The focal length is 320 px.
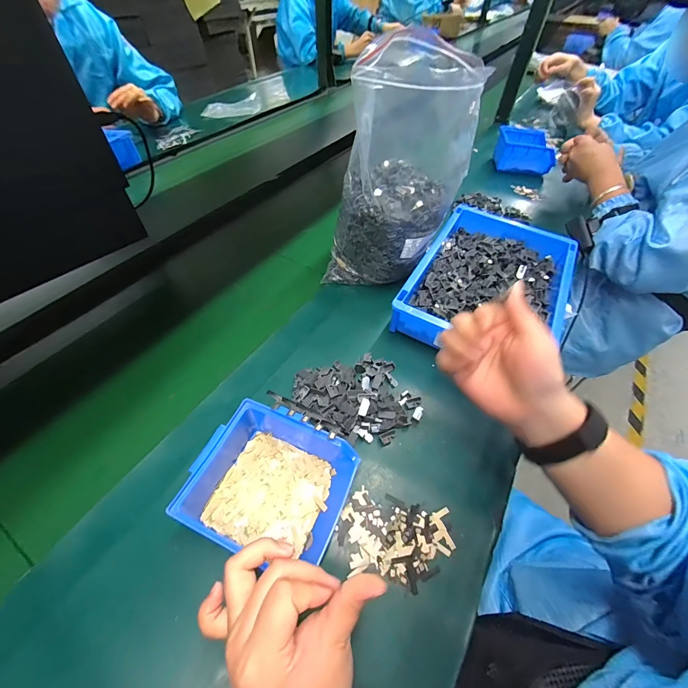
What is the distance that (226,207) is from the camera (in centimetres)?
66.0

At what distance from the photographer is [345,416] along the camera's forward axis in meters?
0.381

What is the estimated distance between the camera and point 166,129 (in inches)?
39.94

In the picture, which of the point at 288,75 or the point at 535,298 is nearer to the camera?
the point at 535,298

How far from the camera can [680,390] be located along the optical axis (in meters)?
1.377

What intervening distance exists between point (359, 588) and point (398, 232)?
1.305 feet

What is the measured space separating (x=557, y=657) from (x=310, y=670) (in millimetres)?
242

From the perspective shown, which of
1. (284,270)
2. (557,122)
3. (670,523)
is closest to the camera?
(670,523)

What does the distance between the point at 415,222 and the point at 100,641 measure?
558mm

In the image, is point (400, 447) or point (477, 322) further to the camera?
point (400, 447)

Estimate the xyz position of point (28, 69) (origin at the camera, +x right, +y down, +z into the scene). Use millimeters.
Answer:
(-388, -337, 394)

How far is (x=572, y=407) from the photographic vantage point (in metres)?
0.261

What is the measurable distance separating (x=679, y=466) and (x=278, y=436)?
0.374m

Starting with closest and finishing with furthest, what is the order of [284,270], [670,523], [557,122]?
[670,523]
[284,270]
[557,122]

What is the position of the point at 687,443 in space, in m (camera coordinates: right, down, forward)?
(1.259, 0.364, 1.175)

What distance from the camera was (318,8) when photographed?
1109mm

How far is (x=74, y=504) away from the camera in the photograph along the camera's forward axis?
1.111 ft

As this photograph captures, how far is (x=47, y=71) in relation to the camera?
1.325ft

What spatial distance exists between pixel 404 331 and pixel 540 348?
0.716 ft

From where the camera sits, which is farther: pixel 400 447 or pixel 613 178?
pixel 613 178

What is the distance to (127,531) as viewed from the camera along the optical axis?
1.063 feet

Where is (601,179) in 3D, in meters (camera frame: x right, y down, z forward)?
(0.504, -0.322, 0.626)

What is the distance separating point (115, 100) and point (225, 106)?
1.232ft
